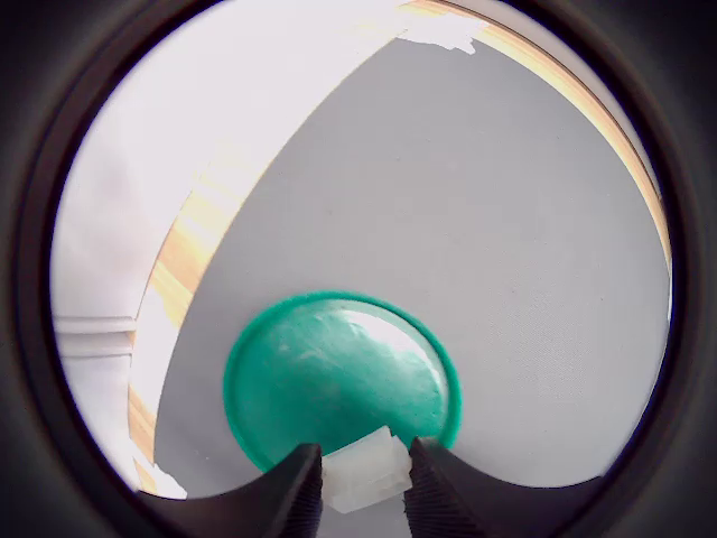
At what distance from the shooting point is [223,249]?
0.374 feet

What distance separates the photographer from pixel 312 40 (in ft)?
0.373

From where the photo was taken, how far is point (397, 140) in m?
0.115

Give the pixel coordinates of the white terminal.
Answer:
(364, 472)

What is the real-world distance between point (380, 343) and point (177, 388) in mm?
95

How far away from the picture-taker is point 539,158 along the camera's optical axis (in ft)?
0.363

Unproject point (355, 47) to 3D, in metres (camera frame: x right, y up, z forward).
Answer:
(-0.003, 0.128, 0.123)

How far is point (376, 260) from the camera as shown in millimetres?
110

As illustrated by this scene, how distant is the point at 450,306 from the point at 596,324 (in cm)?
8.1

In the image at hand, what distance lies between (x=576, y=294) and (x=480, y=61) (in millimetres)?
138

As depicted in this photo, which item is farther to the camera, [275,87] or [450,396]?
[275,87]

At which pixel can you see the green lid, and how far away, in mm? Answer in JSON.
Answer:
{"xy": [337, 382], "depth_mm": 103}

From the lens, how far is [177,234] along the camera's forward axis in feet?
0.383

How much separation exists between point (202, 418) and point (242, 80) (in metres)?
0.154

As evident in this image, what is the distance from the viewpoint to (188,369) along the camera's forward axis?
0.110 metres

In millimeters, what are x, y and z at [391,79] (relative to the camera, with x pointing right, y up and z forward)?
(14, 95, 119)

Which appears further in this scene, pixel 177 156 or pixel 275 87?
pixel 275 87

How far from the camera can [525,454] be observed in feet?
0.313
